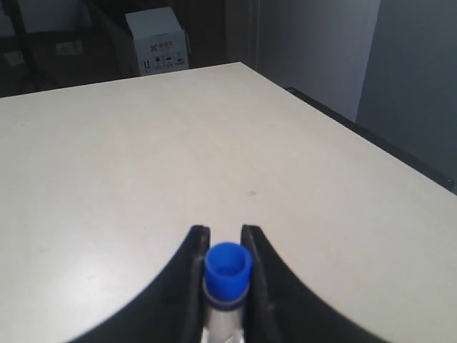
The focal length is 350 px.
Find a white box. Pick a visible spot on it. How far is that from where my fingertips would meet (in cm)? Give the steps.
Where the fingertips would meet: at (226, 250), depth ≈ 12.0 cm
White box: at (158, 41), depth ≈ 134.9 cm
Ahead = object depth − fingertip depth = 134.9 − 12.0 = 122.9 cm
Right of the fingertips ≈ -26.2 cm
Down from the fingertips ≈ -47.2 cm
Distance = √(ahead² + right² + down²) = √(122.9² + (-26.2)² + (-47.2)²) = 134.2 cm
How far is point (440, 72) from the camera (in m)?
0.67
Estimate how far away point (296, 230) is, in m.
0.33
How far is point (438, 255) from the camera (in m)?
0.30
